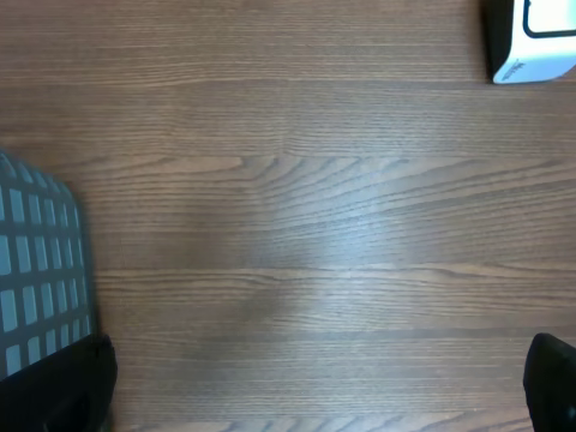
<question>I'm aiming for the white barcode scanner: left or right from here?</question>
<answer>Right.</answer>
<question>From the tips of the fingers, how far forward along the approach axis is the white barcode scanner?</question>
<answer>Approximately 36.9 cm.</answer>
